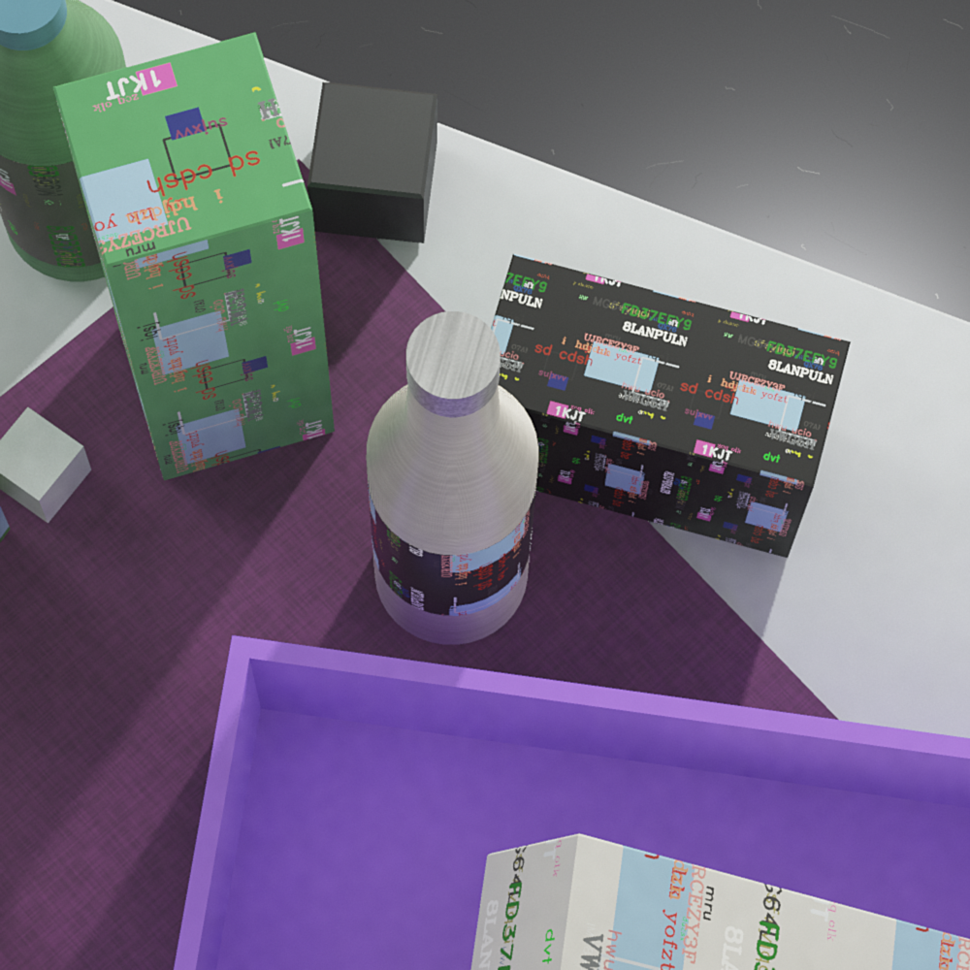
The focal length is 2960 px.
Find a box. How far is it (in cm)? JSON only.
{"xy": [205, 250], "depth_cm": 98.0}
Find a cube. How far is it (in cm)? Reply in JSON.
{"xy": [41, 465], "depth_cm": 114.2}
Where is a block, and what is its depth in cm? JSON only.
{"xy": [372, 162], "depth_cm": 116.6}
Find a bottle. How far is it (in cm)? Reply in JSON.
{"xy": [452, 487], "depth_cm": 99.9}
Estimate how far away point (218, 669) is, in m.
1.145
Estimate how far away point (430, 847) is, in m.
1.121
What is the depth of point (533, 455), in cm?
102.4
